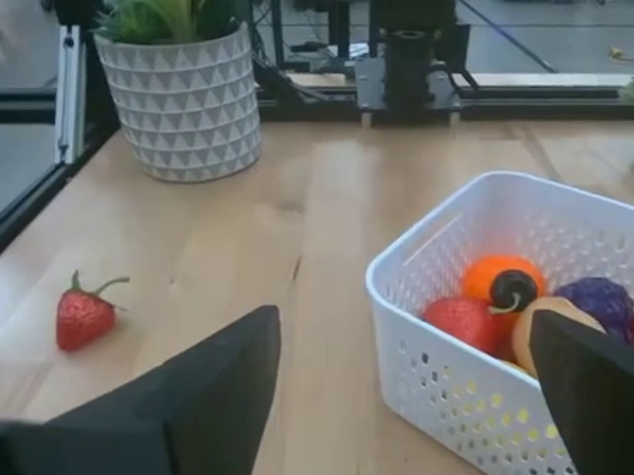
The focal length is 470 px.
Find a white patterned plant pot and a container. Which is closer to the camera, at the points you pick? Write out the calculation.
White patterned plant pot: pixel (182, 85), depth ≈ 39.5 cm
Container: pixel (467, 397), depth ≈ 19.8 cm
Depths: 19.8 < 39.5
Closer: container
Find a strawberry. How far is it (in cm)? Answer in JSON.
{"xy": [85, 315], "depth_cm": 27.7}
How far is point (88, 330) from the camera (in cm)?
27.9
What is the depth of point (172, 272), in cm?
34.6
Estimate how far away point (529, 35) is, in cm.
420.9
